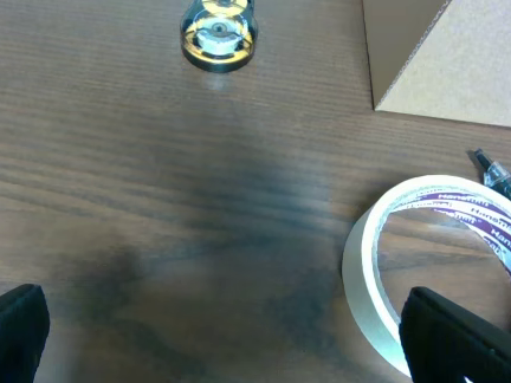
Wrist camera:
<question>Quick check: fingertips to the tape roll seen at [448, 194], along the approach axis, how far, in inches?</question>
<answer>3.5 in</answer>
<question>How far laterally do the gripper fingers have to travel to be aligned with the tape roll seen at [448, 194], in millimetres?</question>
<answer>Right: 109 mm</answer>
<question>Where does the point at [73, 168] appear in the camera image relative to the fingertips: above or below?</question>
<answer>Above</answer>
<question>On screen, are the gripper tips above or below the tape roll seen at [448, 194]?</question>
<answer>Below</answer>
